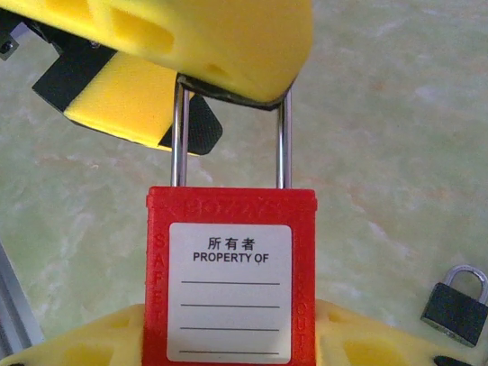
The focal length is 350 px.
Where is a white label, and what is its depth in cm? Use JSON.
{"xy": [230, 269], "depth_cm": 7.6}
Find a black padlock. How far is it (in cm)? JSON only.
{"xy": [451, 312], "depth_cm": 22.5}
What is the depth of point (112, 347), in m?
0.07
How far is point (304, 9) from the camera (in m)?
0.06
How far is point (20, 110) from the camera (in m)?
0.43
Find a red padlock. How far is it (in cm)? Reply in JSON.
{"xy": [230, 300], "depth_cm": 7.6}
